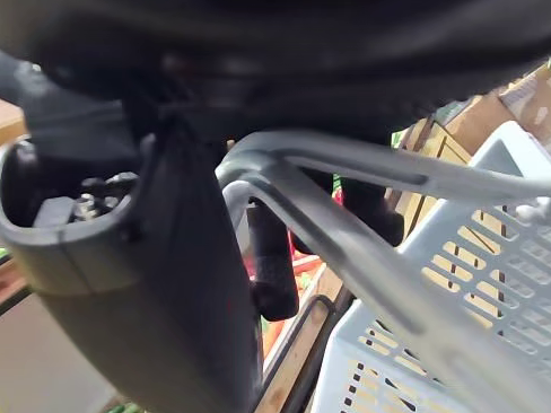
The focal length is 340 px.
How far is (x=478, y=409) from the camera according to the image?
69 mm

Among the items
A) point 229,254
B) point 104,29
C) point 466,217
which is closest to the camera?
point 104,29

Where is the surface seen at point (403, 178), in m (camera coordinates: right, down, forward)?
(0.032, -0.007, 0.086)

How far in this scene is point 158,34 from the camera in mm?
47

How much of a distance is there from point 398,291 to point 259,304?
0.053 m

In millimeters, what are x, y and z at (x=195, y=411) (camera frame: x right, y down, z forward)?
(-19, 48, 79)

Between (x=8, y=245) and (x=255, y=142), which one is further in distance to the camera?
(x=255, y=142)

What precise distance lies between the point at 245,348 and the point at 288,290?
0.139 ft

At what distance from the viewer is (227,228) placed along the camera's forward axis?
0.069 metres

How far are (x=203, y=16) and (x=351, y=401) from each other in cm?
30.8

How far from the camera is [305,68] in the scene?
52 millimetres

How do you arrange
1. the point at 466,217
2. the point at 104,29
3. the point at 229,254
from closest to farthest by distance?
1. the point at 104,29
2. the point at 229,254
3. the point at 466,217

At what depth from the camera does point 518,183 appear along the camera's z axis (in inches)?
4.70

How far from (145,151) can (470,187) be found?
0.087 meters

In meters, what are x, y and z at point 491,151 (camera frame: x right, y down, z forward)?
(0.135, -0.034, 0.218)

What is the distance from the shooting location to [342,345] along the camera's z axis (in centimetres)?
31.1

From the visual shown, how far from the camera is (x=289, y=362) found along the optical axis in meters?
0.604

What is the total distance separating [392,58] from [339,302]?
73.0 cm

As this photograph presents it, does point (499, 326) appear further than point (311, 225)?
Yes

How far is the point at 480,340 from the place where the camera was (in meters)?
0.071

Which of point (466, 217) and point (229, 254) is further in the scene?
point (466, 217)

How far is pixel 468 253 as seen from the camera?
26.8cm

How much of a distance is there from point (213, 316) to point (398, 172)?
0.054 meters
